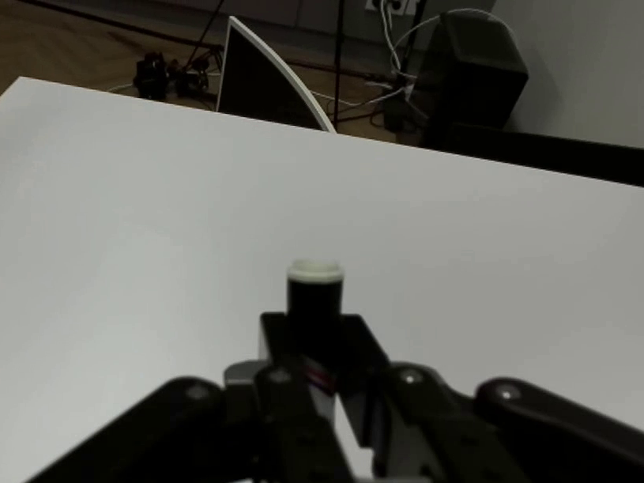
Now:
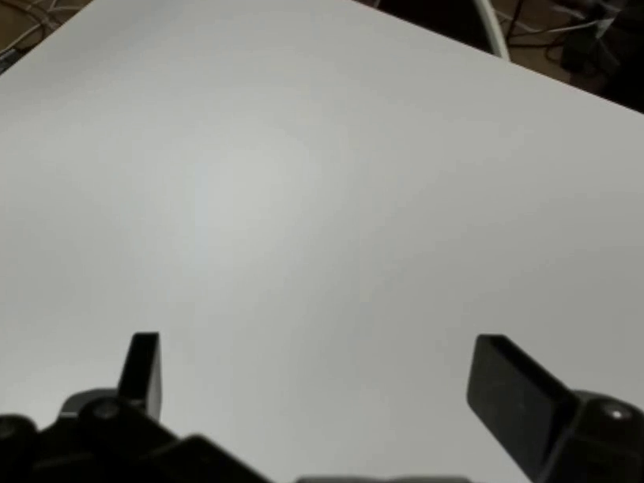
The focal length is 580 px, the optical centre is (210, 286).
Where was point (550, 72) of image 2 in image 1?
[375, 135]
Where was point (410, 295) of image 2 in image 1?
hidden
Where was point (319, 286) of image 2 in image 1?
[211, 354]
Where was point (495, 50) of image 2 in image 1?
[323, 127]
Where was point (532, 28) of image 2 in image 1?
[353, 103]
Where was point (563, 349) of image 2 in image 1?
[432, 356]
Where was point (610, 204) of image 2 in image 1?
[437, 228]
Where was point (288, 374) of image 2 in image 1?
hidden
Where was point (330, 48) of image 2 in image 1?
[176, 150]
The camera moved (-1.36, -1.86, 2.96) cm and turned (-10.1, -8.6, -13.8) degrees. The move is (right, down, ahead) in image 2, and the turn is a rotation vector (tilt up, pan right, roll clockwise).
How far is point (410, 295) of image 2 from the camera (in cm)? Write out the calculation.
Match in image 1: hidden, so can't triangulate
Estimated depth ≈ 41.6 cm
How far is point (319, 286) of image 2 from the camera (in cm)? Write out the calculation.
Match in image 1: (211, 354)
Lens distortion: small
With the camera's turn undone = (211, 354) rotated by (10.1, 8.6, 13.8) degrees = (294, 261)
Disparity in x = 294 - 319 = -25 px
Pixels from centre = 294 - 210 = 84 px
Depth = (focal length * move right - pixels from centre * move ahead) / disparity = (580 * (-1.36) - 84 * 2.96) / (-25) = (-788.8 - 248.64) / (-25) = -1037.44 / (-25) = 41.5 cm
